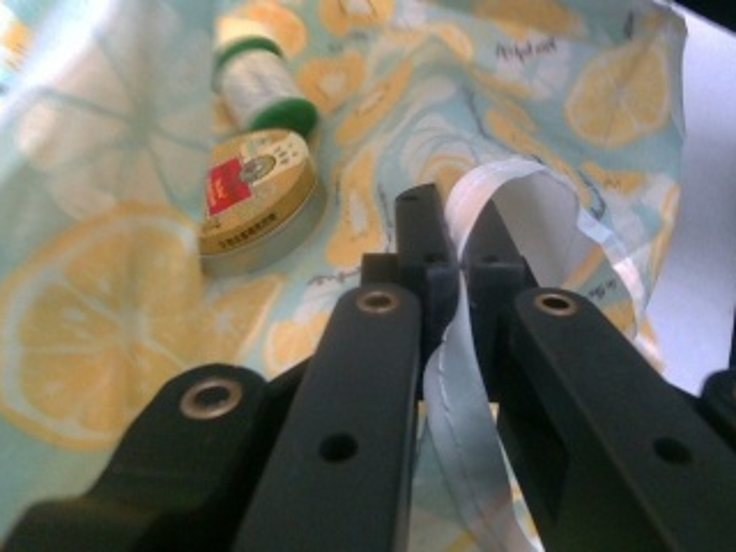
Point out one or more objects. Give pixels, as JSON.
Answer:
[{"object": "tin", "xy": [258, 198]}]

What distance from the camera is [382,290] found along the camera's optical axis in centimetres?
8.5

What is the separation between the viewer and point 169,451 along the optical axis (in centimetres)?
5.7

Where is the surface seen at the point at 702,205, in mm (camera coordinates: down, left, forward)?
(-45, -215, 304)

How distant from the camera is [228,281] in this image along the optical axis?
222 millimetres

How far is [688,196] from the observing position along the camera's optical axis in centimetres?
30.4

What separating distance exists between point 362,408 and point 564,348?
0.031m

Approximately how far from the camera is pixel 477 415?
0.089 m

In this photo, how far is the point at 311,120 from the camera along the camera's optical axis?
0.255 metres

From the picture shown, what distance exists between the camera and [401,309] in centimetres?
8.0

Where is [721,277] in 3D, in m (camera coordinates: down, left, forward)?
(0.001, -0.212, 0.284)

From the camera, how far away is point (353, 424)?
0.189ft

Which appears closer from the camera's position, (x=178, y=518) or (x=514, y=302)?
(x=178, y=518)

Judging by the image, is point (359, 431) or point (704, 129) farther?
point (704, 129)

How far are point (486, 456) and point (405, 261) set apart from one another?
0.039 meters

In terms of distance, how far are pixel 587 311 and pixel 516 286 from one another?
15 mm

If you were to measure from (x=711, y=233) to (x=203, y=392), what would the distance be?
33.2 cm

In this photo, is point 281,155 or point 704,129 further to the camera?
point 704,129
